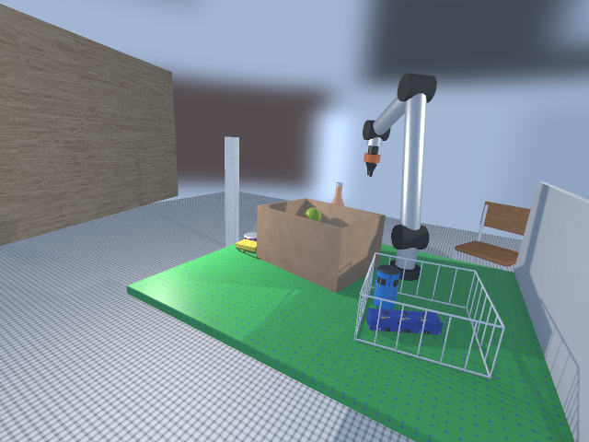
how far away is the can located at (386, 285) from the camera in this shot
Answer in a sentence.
In camera coordinates, the can located at (386, 285) has a depth of 85.0 cm.

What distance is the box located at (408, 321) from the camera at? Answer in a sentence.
The box located at (408, 321) sits 76.1 cm from the camera.

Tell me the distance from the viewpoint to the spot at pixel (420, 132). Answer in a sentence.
The depth of the spot at pixel (420, 132) is 103.3 cm.

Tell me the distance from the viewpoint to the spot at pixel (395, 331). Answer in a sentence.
The spot at pixel (395, 331) has a depth from the camera of 77.0 cm.

